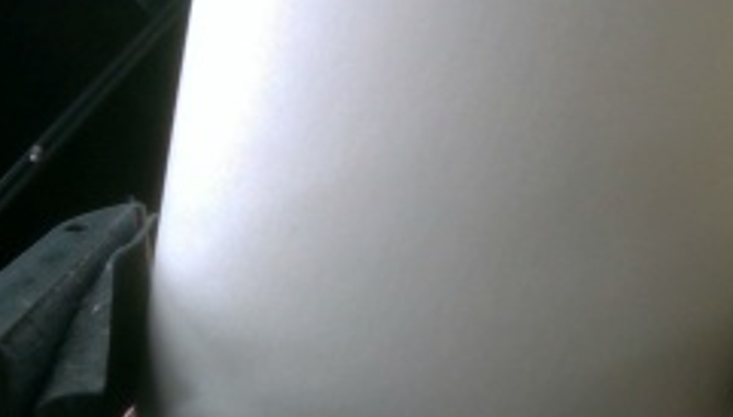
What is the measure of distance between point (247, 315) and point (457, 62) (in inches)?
1.23

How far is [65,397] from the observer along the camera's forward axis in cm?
6.3

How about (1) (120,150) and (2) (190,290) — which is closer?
(2) (190,290)

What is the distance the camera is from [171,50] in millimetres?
1406

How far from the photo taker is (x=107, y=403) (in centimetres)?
6.7

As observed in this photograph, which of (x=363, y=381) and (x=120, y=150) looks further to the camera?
(x=120, y=150)

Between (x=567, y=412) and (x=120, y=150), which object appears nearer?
(x=567, y=412)

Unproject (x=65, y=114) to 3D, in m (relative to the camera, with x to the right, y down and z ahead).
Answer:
(-0.576, -0.181, 1.255)

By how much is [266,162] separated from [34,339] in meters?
0.029

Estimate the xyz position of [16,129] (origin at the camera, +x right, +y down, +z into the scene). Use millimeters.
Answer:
(-652, -148, 1222)

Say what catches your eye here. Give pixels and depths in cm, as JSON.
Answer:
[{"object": "cup wall", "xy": [485, 202], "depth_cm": 5.7}]

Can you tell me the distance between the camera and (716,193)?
6.3cm

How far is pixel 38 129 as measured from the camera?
4.066ft

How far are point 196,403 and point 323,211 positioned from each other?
0.087ft

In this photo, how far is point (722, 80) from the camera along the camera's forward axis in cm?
6.0

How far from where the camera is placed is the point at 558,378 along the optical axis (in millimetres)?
61

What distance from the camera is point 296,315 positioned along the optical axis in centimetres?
6.2

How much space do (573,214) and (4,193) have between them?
4.283 feet
